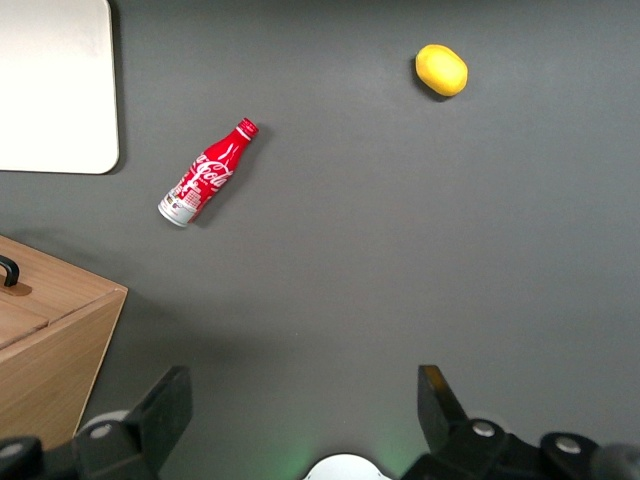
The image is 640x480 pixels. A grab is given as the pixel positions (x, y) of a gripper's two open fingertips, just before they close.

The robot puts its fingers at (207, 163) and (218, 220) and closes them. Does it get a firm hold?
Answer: No

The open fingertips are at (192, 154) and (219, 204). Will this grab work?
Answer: Yes

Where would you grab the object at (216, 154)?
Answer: [[195, 155], [230, 188]]

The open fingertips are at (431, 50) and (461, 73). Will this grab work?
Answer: No

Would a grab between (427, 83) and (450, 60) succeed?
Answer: No

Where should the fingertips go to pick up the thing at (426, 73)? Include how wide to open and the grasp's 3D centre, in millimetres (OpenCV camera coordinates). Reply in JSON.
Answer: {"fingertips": [[422, 92], [456, 51]], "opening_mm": 77, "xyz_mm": [171, -252, 572]}

